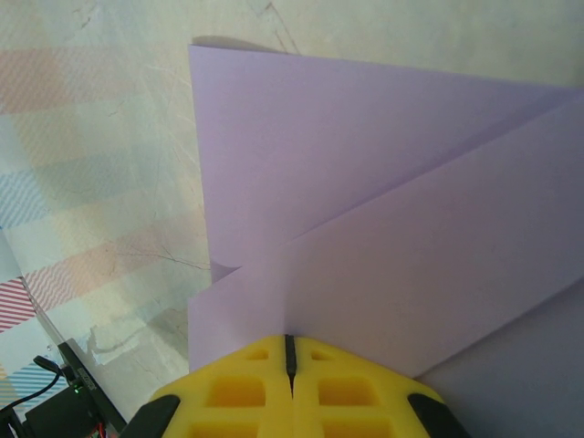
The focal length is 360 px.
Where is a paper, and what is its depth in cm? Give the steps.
Location: (421, 271)
Edges: (371, 201), (451, 354)
Span in pixels = sqrt((451 - 371)**2 + (354 - 201)**2) = 173 px
Real span ~ 3.0 cm
Depth = focal length * real span / span in pixels = 360 * 3.0 / 173 = 6.2 cm
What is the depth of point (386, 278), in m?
0.065
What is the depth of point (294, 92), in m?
0.064
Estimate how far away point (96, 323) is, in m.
0.277
